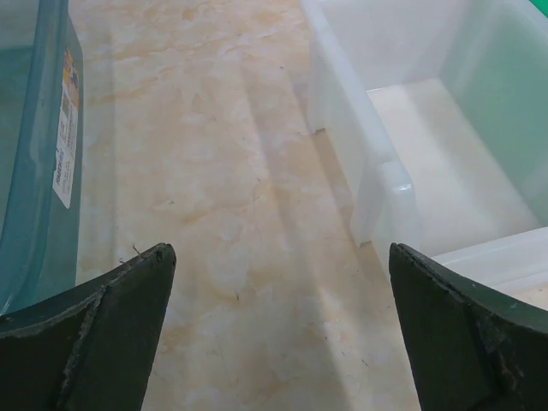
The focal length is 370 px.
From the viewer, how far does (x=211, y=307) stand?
8.02 inches

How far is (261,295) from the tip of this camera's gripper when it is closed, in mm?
65

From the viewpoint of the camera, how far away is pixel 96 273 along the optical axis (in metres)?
0.217

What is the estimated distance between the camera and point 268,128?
0.876 feet

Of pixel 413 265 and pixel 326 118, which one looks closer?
pixel 413 265

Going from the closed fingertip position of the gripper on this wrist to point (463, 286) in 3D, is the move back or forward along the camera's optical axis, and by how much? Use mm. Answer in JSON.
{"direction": "back", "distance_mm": 53}

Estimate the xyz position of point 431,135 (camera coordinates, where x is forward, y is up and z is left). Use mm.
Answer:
(252, 48, -108)

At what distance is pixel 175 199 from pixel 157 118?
0.076 m

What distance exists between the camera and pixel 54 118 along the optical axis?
7.57 inches

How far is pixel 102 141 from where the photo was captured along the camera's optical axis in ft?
0.888

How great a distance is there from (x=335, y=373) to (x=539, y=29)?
0.206 metres

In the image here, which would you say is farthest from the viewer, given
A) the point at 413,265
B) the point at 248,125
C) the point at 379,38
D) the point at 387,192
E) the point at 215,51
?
the point at 215,51

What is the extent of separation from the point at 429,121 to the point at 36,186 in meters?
0.239

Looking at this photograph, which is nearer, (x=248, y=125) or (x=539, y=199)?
(x=539, y=199)

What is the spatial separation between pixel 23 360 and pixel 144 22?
35.1 centimetres

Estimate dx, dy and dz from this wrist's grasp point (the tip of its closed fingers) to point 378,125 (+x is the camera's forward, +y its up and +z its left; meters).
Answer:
(0.011, 0.054, -0.043)

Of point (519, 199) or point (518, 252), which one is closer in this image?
point (518, 252)

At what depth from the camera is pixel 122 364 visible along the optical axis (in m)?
0.102

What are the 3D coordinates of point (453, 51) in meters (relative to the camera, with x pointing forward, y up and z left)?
(0.254, 0.107, -0.125)

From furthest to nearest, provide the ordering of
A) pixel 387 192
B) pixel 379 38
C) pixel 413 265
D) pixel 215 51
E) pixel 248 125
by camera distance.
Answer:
pixel 215 51
pixel 248 125
pixel 379 38
pixel 387 192
pixel 413 265

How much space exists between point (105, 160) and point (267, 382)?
0.603 feet

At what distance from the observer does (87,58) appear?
321 millimetres

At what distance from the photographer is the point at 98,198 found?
0.245 meters

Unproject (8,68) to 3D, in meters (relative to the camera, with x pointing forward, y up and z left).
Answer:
(0.317, 0.117, 0.227)

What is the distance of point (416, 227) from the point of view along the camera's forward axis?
150 millimetres

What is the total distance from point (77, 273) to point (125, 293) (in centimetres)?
13.6

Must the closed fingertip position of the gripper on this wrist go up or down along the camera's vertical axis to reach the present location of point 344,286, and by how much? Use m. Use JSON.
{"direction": "down", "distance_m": 0.026}
